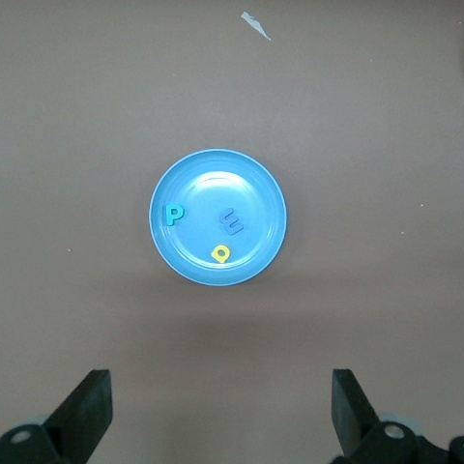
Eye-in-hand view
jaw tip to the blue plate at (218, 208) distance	0.41 m.
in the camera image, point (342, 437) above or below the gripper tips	Below.
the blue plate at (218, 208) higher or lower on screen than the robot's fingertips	Higher.
